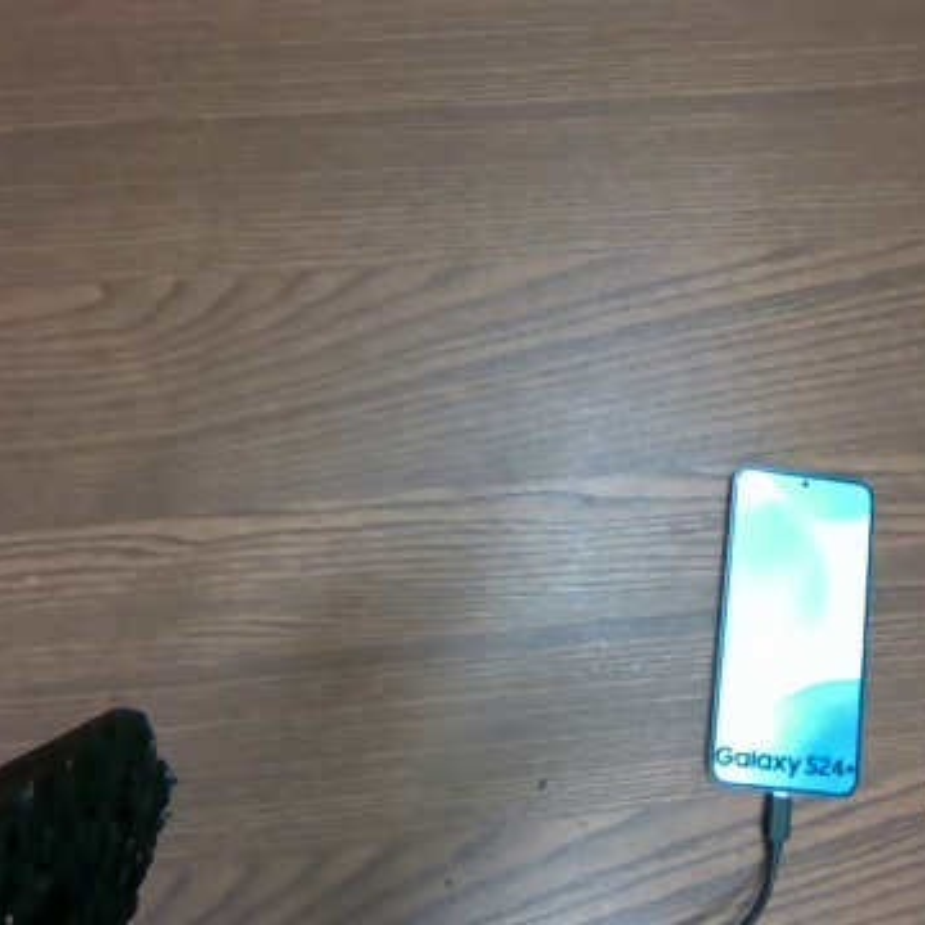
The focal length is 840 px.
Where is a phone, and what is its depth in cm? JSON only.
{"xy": [787, 715], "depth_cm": 41.3}
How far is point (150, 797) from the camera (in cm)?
9.5
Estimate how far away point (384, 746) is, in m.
0.397
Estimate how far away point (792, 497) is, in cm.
43.1
